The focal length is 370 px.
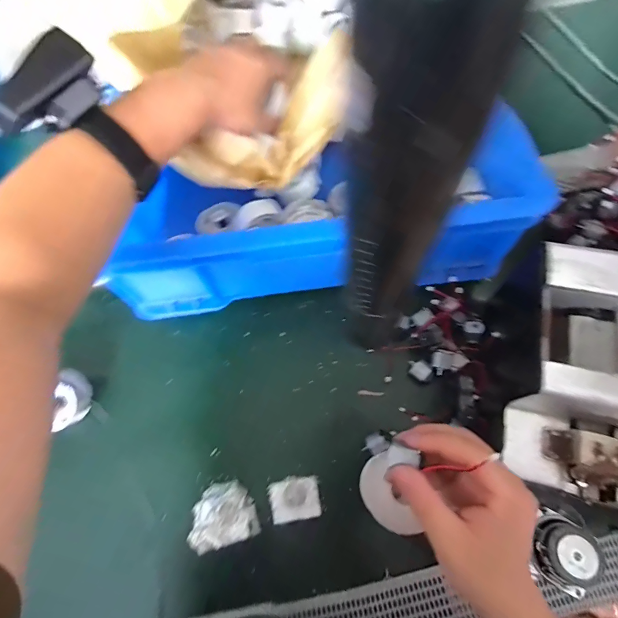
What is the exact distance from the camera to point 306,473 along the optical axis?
1.230 ft

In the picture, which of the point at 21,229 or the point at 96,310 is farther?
the point at 96,310

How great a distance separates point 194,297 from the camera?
413 millimetres

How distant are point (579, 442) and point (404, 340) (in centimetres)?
18.1

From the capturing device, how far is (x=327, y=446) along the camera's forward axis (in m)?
0.386

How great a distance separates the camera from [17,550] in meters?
0.186

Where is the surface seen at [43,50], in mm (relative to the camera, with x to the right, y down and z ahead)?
(-157, -152, 220)

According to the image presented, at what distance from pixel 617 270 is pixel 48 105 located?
405mm

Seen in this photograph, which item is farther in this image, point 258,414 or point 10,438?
point 258,414

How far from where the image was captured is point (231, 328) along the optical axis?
43.9cm

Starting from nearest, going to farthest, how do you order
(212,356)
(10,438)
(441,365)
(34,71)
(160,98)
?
(10,438) < (34,71) < (160,98) < (441,365) < (212,356)

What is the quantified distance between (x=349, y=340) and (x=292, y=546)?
0.230 metres

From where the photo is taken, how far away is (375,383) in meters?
0.410

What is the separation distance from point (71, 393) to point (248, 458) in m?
0.199

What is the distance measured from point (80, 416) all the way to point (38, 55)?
0.332m

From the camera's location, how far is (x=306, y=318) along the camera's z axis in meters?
0.430

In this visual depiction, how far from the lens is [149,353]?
0.430m

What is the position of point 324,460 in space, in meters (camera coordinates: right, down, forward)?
(0.016, 0.154, 0.381)

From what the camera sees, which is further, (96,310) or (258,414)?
(96,310)

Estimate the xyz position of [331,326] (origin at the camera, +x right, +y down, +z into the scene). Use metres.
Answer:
(0.026, 0.020, 0.424)

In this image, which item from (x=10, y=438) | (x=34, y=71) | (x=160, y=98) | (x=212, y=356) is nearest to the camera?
(x=10, y=438)

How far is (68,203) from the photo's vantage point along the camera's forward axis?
8.83 inches

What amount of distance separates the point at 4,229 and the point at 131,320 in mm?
254
